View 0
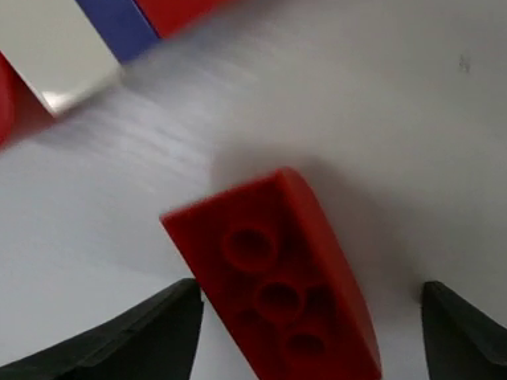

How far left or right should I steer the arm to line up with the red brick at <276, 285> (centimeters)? 0.7 left
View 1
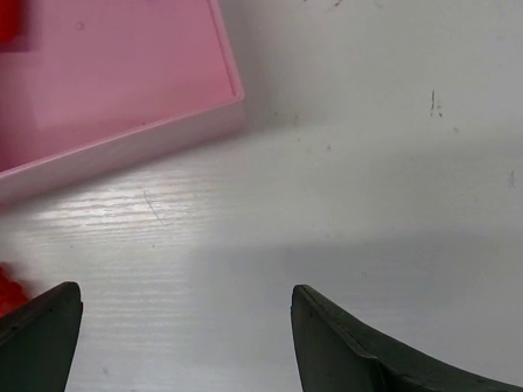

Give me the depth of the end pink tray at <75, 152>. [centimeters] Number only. 18.6
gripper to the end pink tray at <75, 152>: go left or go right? left
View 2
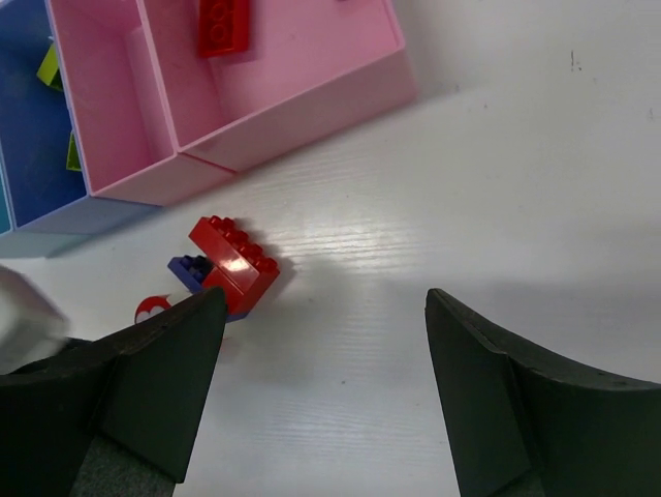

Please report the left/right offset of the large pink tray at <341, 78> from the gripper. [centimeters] 0.6 right
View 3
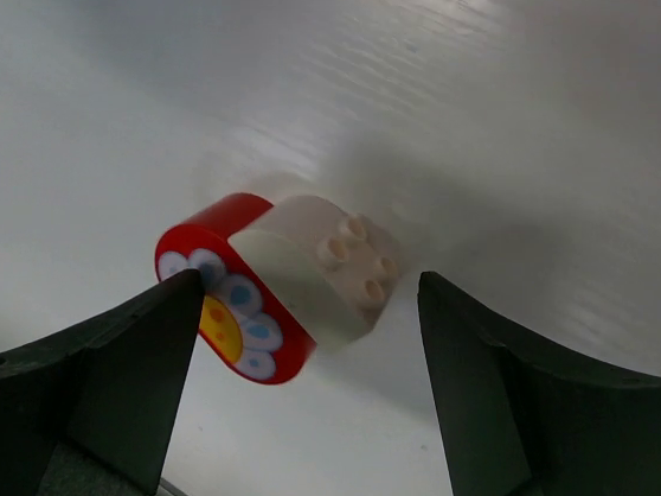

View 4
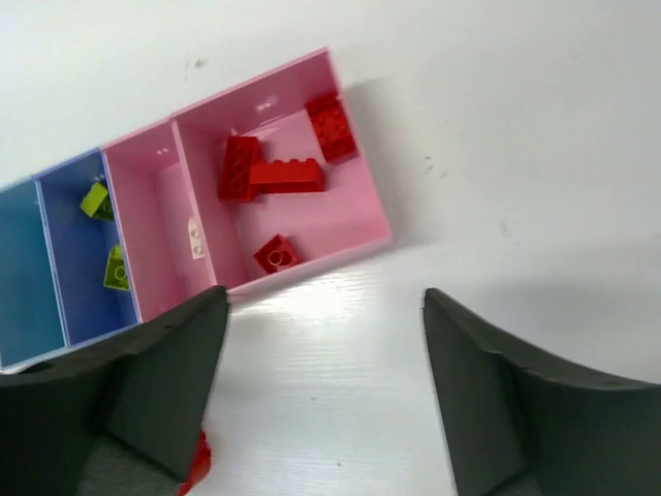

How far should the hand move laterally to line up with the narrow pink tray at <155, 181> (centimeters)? 19.0 left
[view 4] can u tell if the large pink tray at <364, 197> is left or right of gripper right
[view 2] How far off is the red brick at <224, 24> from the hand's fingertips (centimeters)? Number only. 24.9
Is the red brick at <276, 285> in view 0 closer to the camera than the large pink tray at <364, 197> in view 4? yep
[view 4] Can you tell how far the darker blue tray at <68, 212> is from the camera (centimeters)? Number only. 39.8
